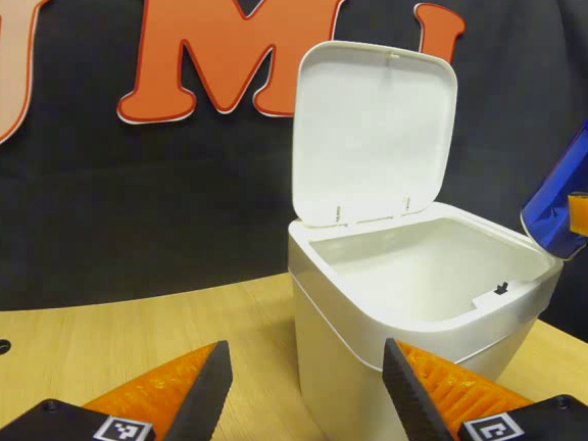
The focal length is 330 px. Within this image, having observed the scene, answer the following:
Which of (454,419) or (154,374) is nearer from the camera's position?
(454,419)

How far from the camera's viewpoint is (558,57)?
613 mm

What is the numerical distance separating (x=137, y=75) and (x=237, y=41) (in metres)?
0.156

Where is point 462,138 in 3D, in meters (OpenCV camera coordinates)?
(0.375, -0.206, 0.637)

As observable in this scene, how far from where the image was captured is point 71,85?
343mm

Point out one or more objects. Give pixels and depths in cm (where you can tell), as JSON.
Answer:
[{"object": "white garbage bin", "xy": [411, 312]}, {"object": "light wooden table", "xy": [80, 354], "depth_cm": 44.9}, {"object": "blue pop can", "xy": [584, 181]}]

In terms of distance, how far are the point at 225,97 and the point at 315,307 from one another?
36.9cm

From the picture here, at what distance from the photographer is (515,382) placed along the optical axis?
1.202ft

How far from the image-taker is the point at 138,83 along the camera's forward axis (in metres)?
0.385

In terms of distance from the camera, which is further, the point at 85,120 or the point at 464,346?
the point at 85,120

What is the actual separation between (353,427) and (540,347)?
435 millimetres

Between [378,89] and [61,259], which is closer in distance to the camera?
[378,89]

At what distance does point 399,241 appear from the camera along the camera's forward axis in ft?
1.170

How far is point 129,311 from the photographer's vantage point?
0.549 m

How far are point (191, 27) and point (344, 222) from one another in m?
0.373

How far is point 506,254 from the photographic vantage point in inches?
11.18

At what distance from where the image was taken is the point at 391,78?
0.278m

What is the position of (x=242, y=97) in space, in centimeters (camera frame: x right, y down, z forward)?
(-8.0, -21.2, 46.2)
